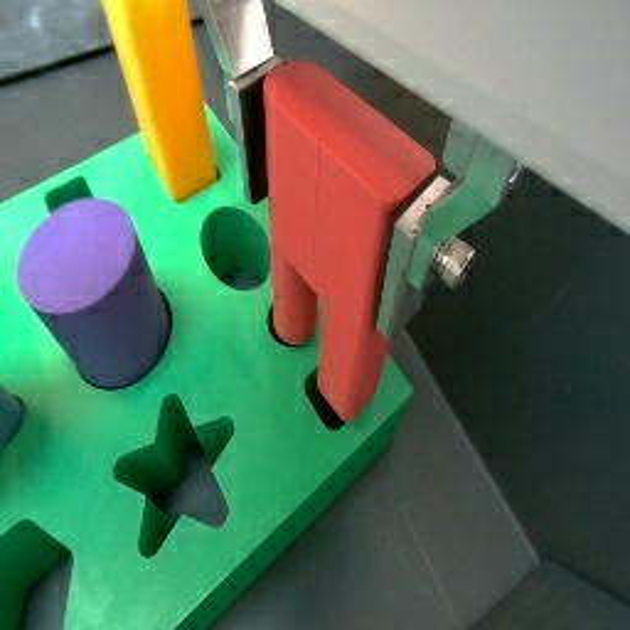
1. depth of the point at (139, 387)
19.4 centimetres.
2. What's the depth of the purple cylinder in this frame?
15.8 centimetres.
